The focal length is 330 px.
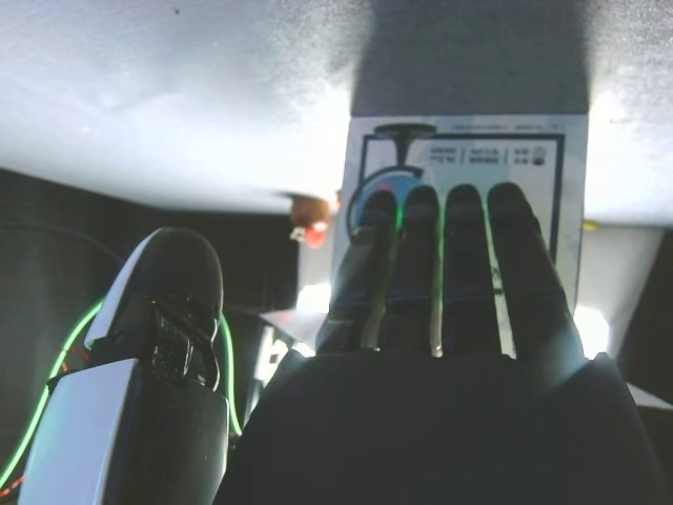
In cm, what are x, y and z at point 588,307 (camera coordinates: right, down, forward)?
(37.7, 8.5, 53.0)

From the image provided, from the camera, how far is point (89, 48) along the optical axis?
17.0 cm

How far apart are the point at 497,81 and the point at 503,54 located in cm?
2.2

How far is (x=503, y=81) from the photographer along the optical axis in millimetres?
166

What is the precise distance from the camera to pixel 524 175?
0.621 feet

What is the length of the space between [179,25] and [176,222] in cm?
79.1

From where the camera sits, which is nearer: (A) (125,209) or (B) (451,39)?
(B) (451,39)

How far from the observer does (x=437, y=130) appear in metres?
0.204

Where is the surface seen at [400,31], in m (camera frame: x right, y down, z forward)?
(0.018, -0.096, 0.140)

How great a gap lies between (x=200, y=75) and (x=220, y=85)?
1.2 cm

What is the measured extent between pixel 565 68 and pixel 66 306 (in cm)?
92.5

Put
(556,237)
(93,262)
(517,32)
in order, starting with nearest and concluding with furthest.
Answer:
1. (517,32)
2. (556,237)
3. (93,262)

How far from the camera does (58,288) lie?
665 mm

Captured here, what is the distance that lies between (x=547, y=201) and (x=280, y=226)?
0.598m

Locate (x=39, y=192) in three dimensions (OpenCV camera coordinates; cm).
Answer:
(-58.9, -11.7, 58.5)

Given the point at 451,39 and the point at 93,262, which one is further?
the point at 93,262

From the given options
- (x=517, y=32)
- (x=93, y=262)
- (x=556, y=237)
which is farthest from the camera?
(x=93, y=262)

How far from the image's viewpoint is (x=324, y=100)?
20.5 centimetres

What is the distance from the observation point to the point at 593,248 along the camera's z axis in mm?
516

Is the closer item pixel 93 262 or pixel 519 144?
pixel 519 144

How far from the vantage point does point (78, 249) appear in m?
0.676

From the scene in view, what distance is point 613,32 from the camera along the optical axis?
0.407 feet

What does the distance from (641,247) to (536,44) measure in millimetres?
502
